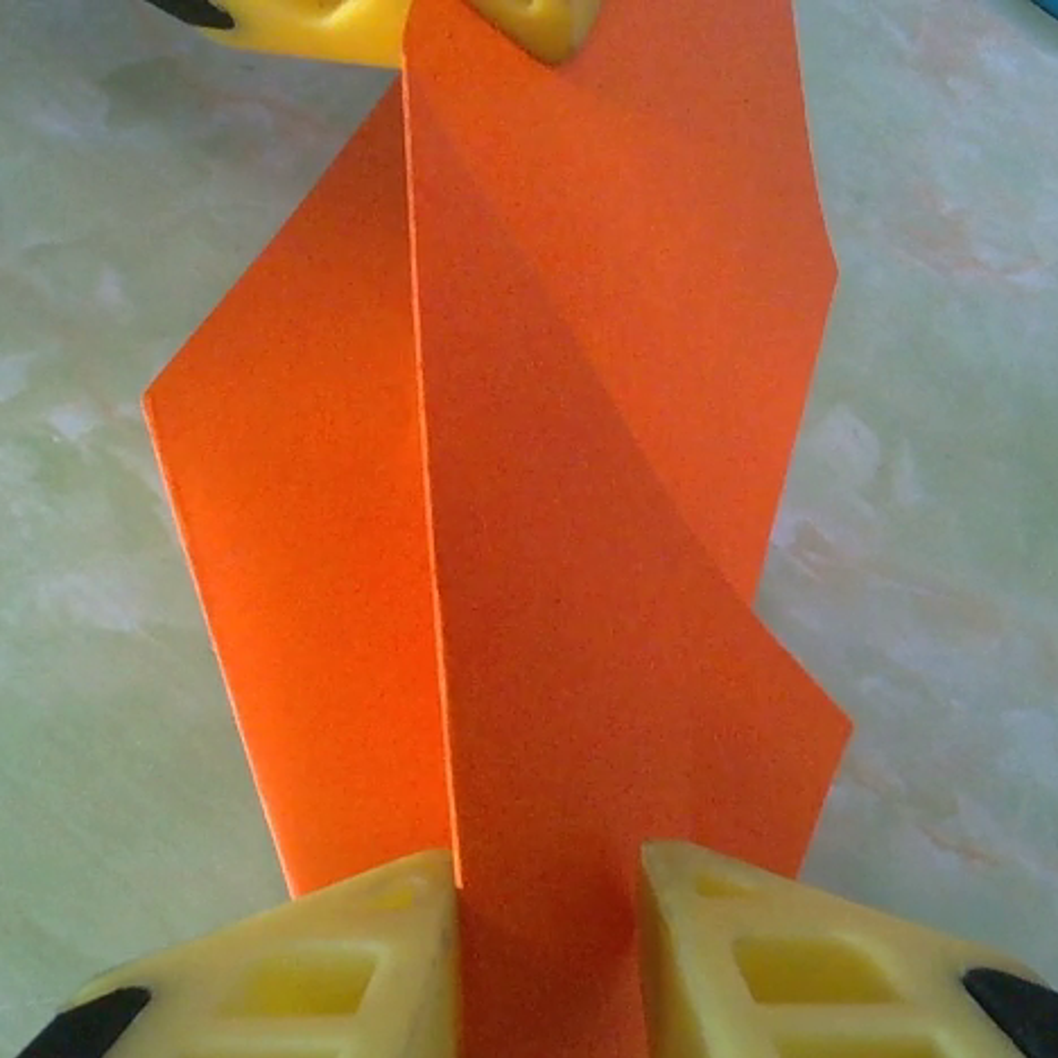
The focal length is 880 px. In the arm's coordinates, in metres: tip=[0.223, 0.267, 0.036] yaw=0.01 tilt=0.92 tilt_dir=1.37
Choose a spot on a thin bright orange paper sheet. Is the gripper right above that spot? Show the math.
Thin bright orange paper sheet: pixel (475, 435)
Where the gripper would land: (556, 888)
Gap right in the image ≈ -0.010 m
Gap up in the image ≈ 0.053 m
Image right, in the arm's axes = (cos(yaw), sin(yaw)) = (cos(0.01), sin(0.01)) = (1.000, 0.010)
Image up, in the arm's axes = (-sin(yaw), cos(yaw)) = (-0.010, 1.000)
Move = gap right × image right + gap up × image up = -0.010 × (1.000, 0.010) + 0.053 × (-0.010, 1.000) = (-0.011, 0.053) m
New position = tip + move = (0.223, 0.267) + (-0.011, 0.053) = (0.212, 0.320) m
Distance to move = √((-0.011)² + 0.053²) = 0.054 m
Lined up (within 0.02 m)? 0.054 ≥ 0.02, so no
